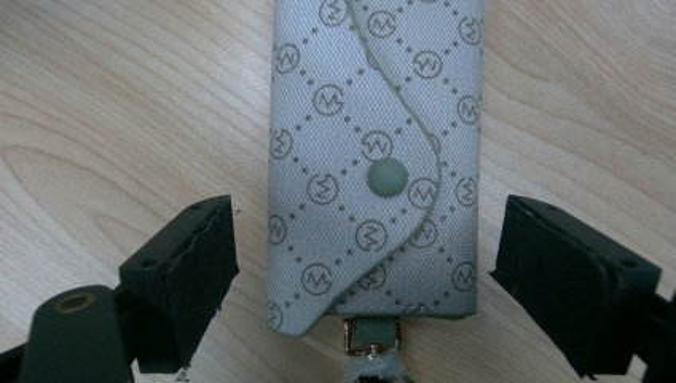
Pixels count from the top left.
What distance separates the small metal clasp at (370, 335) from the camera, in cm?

10.9 cm.

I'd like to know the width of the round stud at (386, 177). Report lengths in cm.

1.1 cm.

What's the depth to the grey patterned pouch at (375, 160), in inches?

3.7 in.

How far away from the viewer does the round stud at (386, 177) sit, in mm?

92 mm.

